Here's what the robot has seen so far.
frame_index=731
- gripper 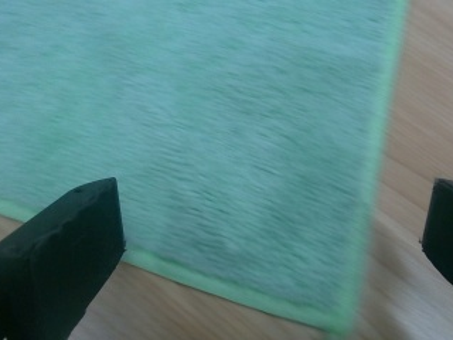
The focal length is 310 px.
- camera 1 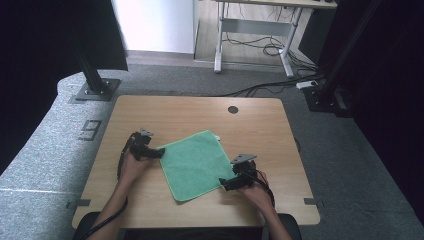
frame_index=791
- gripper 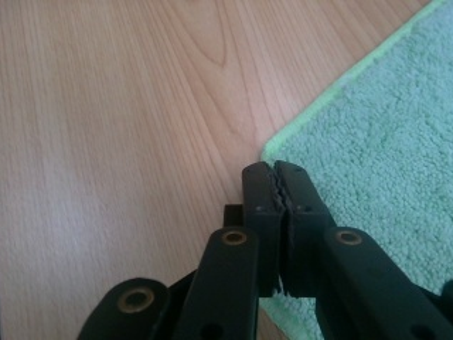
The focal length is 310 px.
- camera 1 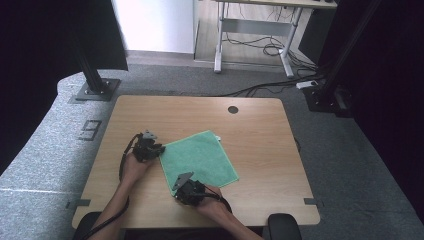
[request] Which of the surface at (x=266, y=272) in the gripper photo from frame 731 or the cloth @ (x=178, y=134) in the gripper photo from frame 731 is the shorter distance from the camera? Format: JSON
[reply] {"value": "surface at (x=266, y=272) in the gripper photo from frame 731"}
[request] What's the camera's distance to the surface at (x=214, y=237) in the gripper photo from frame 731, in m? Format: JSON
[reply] {"value_m": 0.114}
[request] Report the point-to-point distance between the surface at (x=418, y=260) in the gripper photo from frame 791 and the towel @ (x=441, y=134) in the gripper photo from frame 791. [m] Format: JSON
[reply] {"value_m": 0.053}
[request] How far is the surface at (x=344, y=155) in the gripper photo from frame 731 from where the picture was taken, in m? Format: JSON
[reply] {"value_m": 0.123}
